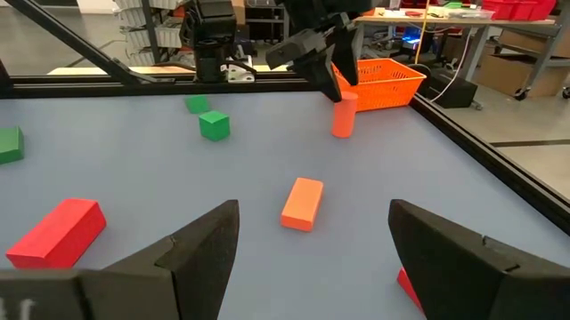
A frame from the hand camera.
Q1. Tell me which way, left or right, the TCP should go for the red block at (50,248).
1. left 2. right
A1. 1

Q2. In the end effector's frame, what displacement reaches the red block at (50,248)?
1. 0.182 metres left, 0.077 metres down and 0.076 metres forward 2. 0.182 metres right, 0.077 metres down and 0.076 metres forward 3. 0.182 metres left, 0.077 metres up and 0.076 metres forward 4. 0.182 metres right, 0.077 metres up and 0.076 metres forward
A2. 1

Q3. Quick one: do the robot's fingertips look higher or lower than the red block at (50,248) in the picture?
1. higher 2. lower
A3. 1

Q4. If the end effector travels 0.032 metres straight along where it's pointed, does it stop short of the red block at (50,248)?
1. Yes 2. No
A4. 1

